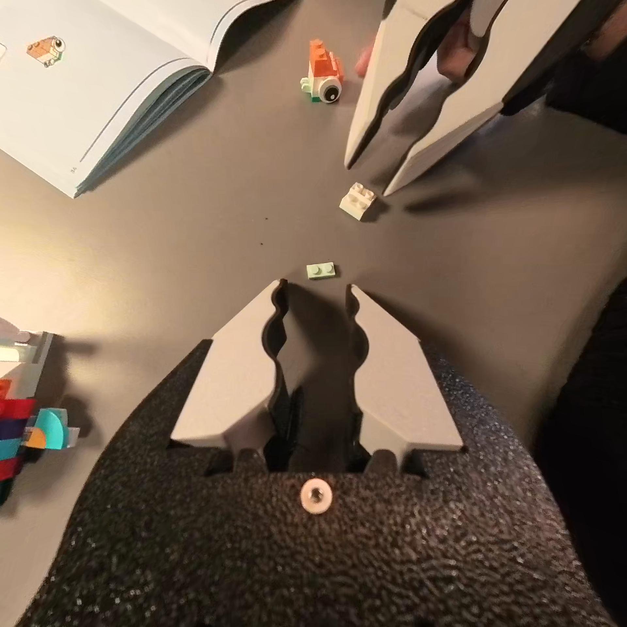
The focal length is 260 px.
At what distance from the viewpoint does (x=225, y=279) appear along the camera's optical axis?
0.501ft

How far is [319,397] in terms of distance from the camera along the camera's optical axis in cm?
14.1

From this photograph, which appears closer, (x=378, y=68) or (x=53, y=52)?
(x=378, y=68)

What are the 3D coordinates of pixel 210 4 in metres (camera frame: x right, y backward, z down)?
(-0.071, -0.181, -0.213)

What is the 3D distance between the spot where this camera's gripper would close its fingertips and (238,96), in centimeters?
15.2

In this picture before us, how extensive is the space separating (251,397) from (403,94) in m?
0.21

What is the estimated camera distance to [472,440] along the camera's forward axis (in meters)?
0.06

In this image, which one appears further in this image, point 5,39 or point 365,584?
point 5,39

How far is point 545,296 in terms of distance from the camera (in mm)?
166

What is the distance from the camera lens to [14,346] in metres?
0.12

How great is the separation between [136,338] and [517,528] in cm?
16.3

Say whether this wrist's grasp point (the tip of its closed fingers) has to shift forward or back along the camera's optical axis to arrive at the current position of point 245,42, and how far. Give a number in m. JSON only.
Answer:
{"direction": "forward", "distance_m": 0.046}

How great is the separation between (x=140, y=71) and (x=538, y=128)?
28.1 centimetres

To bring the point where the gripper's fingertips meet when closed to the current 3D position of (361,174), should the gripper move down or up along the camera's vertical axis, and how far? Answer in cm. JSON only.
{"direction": "up", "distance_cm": 7.9}

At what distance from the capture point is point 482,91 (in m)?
0.13

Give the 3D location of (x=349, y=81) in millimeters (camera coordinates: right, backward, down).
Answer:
(27, -197, -174)

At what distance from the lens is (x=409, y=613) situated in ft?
0.12

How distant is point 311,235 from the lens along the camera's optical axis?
164 mm

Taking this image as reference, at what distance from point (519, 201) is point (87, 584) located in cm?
25.7

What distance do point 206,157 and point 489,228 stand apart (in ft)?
0.63

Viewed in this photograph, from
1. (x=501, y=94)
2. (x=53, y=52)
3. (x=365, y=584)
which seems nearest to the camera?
(x=365, y=584)

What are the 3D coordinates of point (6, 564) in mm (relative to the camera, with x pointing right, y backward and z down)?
(-132, -113, 108)

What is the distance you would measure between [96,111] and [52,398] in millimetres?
167

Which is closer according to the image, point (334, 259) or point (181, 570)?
point (181, 570)

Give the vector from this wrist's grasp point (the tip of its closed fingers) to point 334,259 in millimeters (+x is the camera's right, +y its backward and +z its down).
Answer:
(13, -9, -18)

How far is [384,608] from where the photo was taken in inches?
1.49

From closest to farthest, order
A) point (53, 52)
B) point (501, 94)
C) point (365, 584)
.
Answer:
1. point (365, 584)
2. point (501, 94)
3. point (53, 52)
